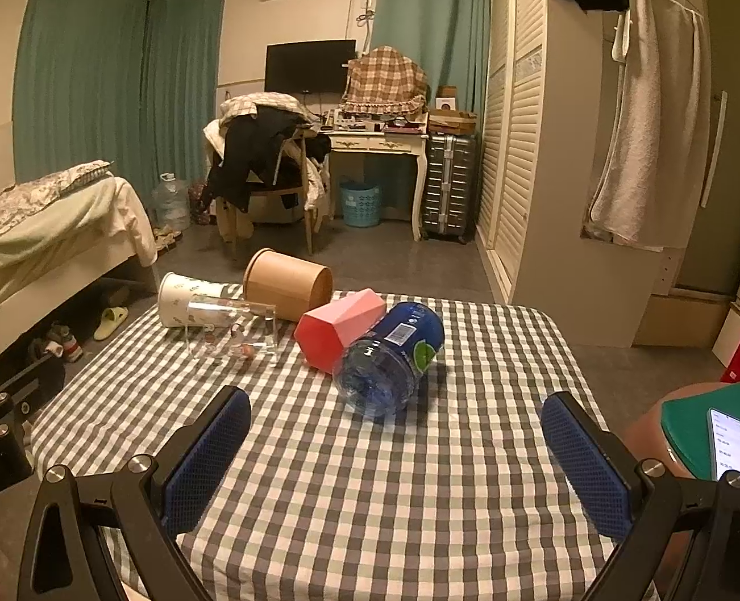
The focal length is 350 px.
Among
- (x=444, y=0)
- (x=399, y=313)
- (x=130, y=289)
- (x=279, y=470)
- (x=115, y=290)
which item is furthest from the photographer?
(x=444, y=0)

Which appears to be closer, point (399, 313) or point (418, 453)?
point (418, 453)

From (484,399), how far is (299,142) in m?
1.706

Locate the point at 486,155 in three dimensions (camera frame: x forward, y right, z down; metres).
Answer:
(2.052, 0.744, -0.945)

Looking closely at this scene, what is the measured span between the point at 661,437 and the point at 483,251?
1.755 metres

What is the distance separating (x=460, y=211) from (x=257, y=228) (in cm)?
139.2

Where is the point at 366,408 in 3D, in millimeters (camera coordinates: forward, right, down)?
(291, -4, 92)

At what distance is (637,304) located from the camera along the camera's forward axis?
1.084 metres

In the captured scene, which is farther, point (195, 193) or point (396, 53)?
point (195, 193)

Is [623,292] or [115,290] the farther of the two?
[115,290]

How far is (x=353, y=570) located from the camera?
0.170 meters

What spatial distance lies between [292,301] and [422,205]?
1.953 m

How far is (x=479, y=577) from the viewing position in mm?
160

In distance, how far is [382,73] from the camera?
6.830 feet

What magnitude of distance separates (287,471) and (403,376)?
0.120 meters

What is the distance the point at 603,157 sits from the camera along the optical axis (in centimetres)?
88.5

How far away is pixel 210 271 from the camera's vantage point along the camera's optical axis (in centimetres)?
178.9

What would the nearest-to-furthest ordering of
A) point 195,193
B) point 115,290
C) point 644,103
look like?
point 644,103 < point 115,290 < point 195,193

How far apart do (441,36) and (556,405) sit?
8.883ft

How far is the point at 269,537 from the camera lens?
0.618 feet

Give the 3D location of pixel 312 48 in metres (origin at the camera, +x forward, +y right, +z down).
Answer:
(2.114, -0.475, -1.884)

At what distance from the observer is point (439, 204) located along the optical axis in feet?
7.046

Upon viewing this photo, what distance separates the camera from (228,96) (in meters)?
2.466
